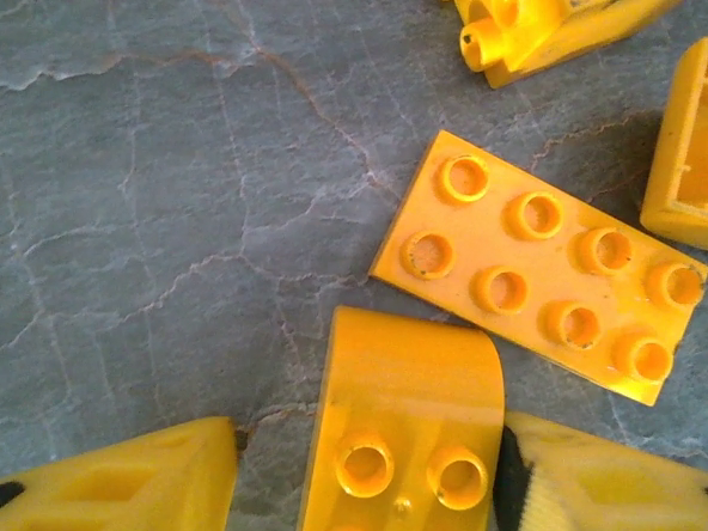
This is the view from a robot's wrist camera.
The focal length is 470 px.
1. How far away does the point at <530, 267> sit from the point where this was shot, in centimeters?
Roughly 9.2 cm.
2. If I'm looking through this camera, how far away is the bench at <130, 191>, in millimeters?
Roughly 95 mm.
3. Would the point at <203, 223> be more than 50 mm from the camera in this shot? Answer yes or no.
Yes.
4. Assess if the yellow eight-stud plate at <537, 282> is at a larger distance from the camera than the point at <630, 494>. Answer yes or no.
Yes.
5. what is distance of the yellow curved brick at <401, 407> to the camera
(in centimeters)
The camera is 7.9 cm from the yellow curved brick at <401, 407>.
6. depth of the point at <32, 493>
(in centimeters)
I'd estimate 6.4 cm.
